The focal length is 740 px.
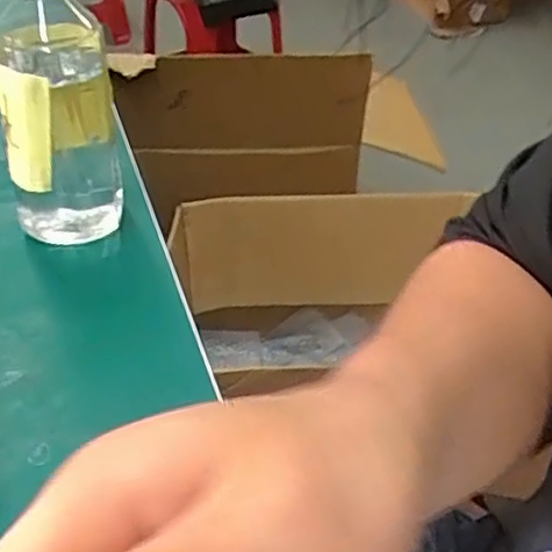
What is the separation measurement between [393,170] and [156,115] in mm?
450

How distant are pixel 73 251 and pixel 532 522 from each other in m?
0.320

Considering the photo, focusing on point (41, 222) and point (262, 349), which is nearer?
point (41, 222)

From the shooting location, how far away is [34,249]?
48.6 cm

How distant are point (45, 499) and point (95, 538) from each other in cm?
1.5

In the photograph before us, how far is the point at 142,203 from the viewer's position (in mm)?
522

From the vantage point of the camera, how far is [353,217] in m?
1.130

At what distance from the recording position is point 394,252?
1158mm

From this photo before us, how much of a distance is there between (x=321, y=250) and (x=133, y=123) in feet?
1.150

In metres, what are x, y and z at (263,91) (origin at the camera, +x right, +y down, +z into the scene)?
(-0.020, -0.285, 1.130)

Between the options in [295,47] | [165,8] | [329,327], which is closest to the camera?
[329,327]

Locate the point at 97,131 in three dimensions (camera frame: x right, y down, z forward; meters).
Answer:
(-0.113, -0.091, 0.462)

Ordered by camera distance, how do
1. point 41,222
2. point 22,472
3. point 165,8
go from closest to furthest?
point 22,472, point 41,222, point 165,8

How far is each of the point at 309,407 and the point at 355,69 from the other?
109.8 centimetres

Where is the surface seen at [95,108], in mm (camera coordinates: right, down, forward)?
(-111, -103, 450)

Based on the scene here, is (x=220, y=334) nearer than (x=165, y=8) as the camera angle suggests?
Yes

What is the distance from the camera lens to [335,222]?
1.134m

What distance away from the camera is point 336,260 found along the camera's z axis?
3.789 ft

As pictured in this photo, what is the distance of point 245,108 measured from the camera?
1.158 metres

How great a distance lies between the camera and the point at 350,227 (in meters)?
1.136

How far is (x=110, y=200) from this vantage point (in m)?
0.518

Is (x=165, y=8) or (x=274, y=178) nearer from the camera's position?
(x=274, y=178)

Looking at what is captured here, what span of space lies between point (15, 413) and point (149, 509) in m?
0.242
